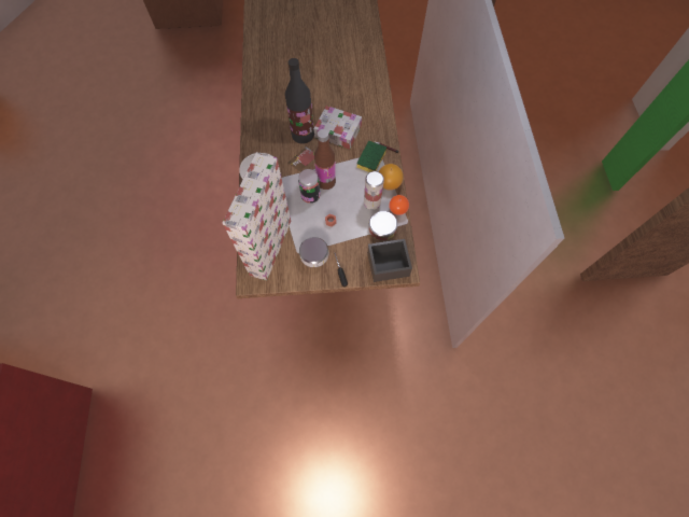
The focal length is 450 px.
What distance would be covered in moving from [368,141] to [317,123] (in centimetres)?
17.9

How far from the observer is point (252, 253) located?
112.4cm

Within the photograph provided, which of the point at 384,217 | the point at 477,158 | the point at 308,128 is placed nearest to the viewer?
the point at 384,217

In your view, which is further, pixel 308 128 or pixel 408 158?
pixel 408 158

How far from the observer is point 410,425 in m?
1.93

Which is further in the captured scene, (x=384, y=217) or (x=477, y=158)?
(x=477, y=158)

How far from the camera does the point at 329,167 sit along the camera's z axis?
131.2 cm

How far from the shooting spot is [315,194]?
1.35m

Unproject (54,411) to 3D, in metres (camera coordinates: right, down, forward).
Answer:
(-1.114, 0.589, 1.720)

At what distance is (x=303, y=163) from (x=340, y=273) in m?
0.41

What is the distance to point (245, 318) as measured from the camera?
213.2cm

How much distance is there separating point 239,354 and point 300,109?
119.6 centimetres

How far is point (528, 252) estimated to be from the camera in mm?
1208

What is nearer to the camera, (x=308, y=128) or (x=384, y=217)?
(x=384, y=217)

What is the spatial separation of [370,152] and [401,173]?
5.67 inches

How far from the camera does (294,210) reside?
138.2 centimetres

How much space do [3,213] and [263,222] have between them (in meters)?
2.04

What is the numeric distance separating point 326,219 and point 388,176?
0.742ft

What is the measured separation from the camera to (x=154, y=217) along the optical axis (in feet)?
7.74

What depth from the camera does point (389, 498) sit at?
182.0cm

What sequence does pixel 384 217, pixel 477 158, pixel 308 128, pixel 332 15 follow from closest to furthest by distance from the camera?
pixel 384 217 → pixel 308 128 → pixel 477 158 → pixel 332 15

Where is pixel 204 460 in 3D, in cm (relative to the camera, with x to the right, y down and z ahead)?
(-58.9, 84.7, 187.9)

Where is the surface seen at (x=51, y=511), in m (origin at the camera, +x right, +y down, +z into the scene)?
(-1.089, 0.937, 1.663)
